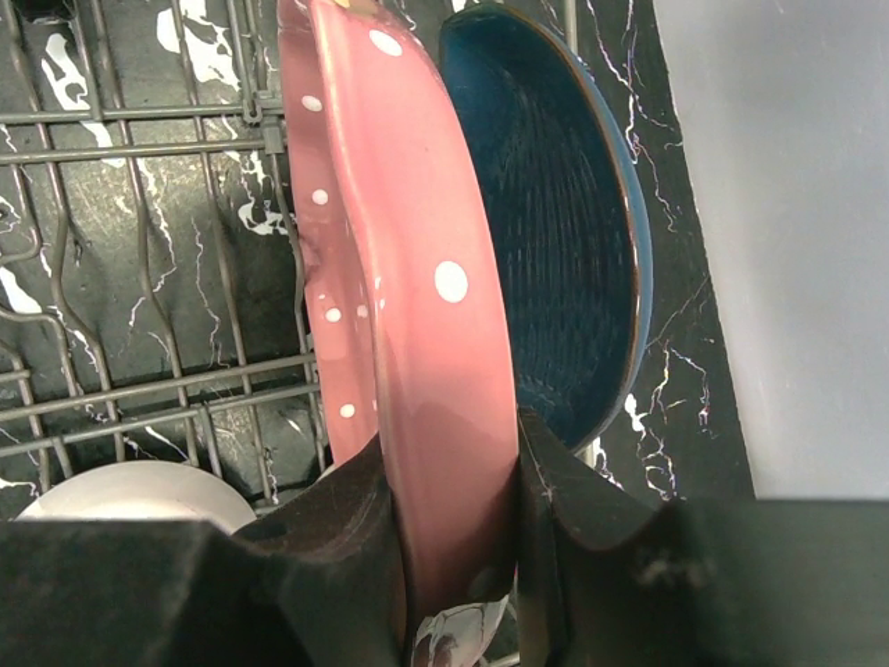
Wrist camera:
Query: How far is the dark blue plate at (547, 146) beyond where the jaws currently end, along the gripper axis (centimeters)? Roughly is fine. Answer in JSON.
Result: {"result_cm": 9}
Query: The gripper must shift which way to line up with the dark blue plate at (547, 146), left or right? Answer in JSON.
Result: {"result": "right"}
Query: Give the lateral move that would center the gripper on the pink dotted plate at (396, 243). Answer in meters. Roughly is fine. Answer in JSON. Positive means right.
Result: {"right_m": -0.01}
